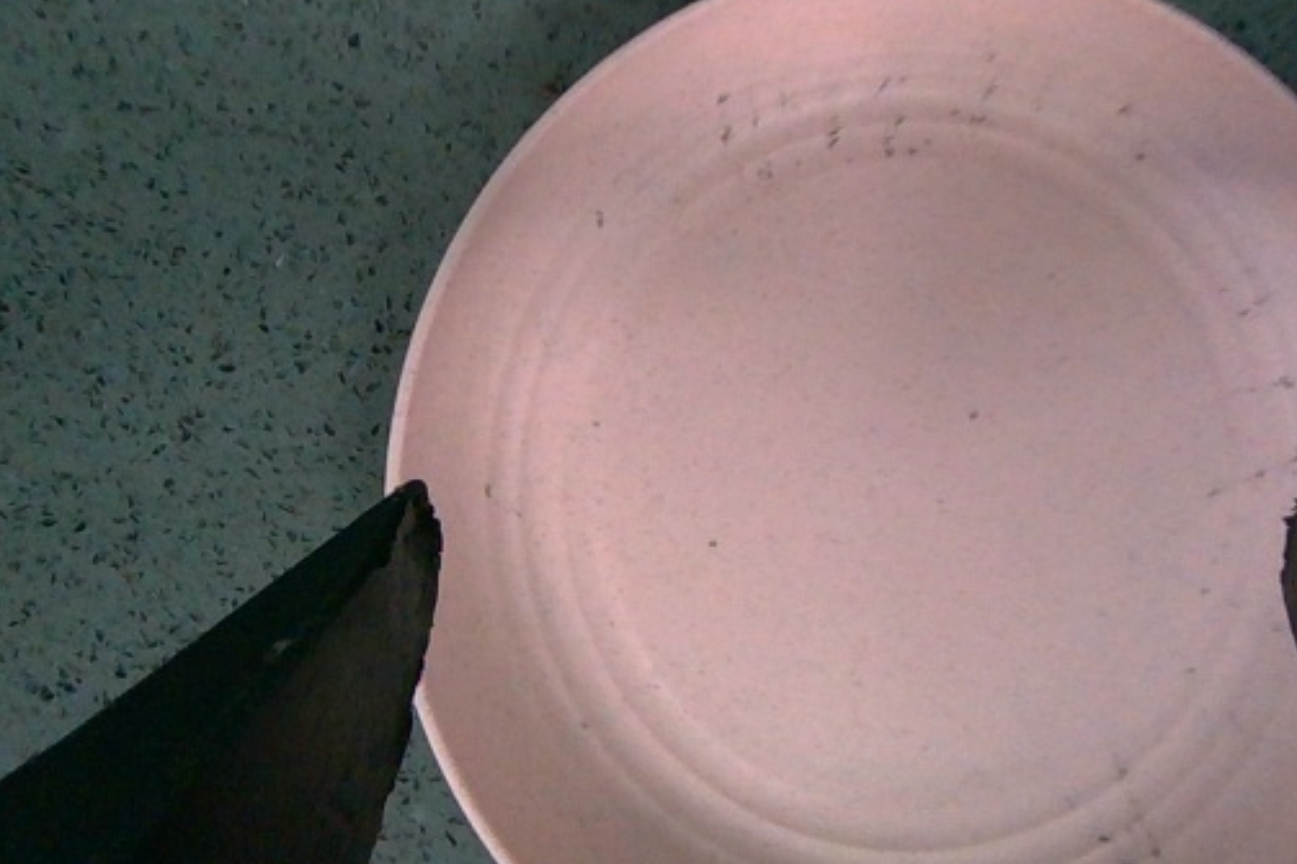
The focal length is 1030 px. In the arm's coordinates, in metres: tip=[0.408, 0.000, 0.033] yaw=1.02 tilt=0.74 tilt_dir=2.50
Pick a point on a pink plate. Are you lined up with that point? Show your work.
Pink plate: pixel (890, 357)
Where the gripper would land if lowered vertically: (752, 524)
Error right in the picture ≈ 0.030 m
Error up in the picture ≈ 0.037 m
Picture right, in the arm's axes = (cos(yaw), sin(yaw)) = (cos(1.02), sin(1.02)) = (0.523, 0.852)
Picture up, in the arm's axes = (-sin(yaw), cos(yaw)) = (-0.852, 0.523)
Move = error right × picture right + error up × picture up = 0.030 × (0.523, 0.852) + 0.037 × (-0.852, 0.523) = (-0.016, 0.045) m
New position = tip + move = (0.408, 0.000) + (-0.016, 0.045) = (0.392, 0.045) m
Length of the move = √((-0.016)² + 0.045²) = 0.048 m
Lined up (within 0.02 m)? 0.048 ≥ 0.02, so no
